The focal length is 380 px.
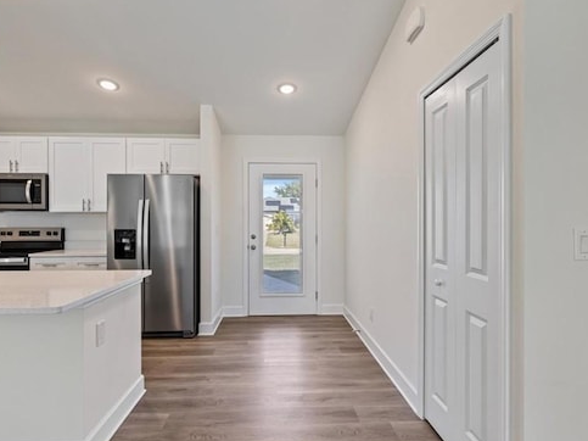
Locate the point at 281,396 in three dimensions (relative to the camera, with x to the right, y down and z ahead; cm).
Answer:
(-8, 122, 261)

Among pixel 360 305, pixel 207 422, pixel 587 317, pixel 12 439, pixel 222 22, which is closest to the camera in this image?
pixel 587 317

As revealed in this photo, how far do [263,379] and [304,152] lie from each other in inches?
116

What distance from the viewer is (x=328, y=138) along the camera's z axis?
4947 mm

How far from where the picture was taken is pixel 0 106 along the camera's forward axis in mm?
4164

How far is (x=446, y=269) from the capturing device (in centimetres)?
206

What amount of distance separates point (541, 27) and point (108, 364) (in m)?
2.61

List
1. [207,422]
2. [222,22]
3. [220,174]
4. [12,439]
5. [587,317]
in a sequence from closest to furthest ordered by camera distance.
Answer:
[587,317], [12,439], [207,422], [222,22], [220,174]

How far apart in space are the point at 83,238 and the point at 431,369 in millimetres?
4158

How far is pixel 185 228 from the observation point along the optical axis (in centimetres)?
398

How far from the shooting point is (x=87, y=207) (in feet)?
14.1

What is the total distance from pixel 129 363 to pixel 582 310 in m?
2.47

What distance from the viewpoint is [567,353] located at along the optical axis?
4.54 feet

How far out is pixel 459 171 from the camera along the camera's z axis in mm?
1908

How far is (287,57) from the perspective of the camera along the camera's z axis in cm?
340

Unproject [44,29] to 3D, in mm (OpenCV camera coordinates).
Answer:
(-1991, -1517, 3045)

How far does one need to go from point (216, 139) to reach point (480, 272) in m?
3.47

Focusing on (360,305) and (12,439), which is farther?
(360,305)

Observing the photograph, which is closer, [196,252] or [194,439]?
[194,439]

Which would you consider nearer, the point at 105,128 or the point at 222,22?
the point at 222,22

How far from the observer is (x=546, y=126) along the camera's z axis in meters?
1.39

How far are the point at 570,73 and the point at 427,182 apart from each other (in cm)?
97

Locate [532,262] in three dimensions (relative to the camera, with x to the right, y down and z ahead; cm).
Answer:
(87, 16, 138)
